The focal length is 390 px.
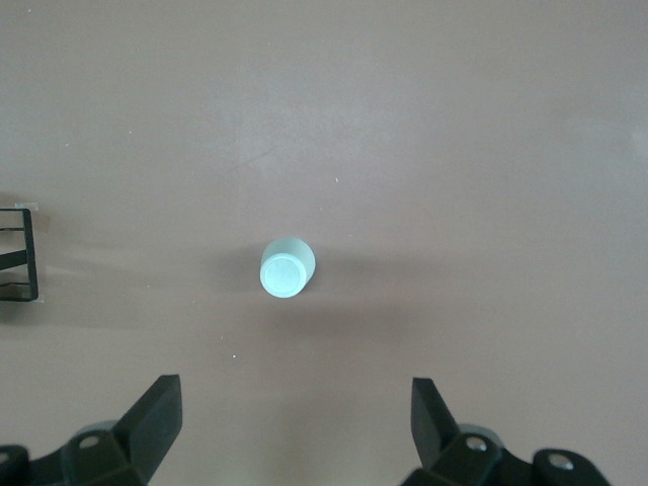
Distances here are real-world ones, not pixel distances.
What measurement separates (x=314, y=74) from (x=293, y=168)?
12.8 centimetres

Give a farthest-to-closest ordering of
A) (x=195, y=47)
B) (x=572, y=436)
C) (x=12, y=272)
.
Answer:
(x=572, y=436)
(x=12, y=272)
(x=195, y=47)

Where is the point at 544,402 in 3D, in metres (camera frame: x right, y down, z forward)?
(0.337, 0.245, 0.602)

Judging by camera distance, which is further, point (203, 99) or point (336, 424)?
point (336, 424)

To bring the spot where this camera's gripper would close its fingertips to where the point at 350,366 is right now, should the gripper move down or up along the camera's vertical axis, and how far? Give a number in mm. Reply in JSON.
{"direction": "down", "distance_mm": 122}

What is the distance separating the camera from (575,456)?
97mm

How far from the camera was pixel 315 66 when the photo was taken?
52.0 cm

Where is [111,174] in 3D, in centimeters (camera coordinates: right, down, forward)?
(-29.6, -9.7, 53.7)

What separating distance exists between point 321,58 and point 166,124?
0.226 m

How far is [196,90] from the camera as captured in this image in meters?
0.522

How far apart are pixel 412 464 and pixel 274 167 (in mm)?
504

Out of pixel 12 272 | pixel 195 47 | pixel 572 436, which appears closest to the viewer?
pixel 195 47

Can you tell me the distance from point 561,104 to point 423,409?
0.555 m

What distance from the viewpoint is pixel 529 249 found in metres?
0.563

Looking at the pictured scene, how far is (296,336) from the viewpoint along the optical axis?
1.896ft

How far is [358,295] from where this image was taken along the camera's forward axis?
57.0 centimetres

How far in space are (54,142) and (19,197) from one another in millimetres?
94

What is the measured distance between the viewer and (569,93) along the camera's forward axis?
530mm

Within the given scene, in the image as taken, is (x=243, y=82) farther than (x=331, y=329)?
No

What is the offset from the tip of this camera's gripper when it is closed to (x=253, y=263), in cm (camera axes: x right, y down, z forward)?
(-9.3, -3.2, 39.6)

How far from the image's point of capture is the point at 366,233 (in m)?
0.556

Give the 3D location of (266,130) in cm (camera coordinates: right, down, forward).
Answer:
(-8.1, -15.5, 53.1)

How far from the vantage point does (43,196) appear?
54.0cm

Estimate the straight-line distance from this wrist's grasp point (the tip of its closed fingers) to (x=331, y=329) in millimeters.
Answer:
419

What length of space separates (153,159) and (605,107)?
0.626m

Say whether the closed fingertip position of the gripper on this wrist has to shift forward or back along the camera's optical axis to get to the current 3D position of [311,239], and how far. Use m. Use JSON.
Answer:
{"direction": "forward", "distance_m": 0.392}
